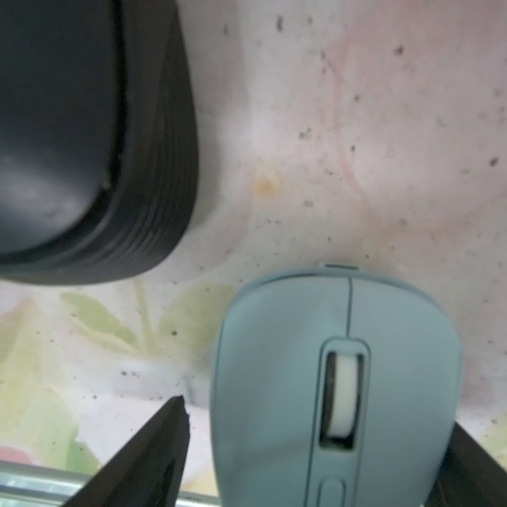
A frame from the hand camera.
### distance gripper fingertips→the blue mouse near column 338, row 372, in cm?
4.7 centimeters

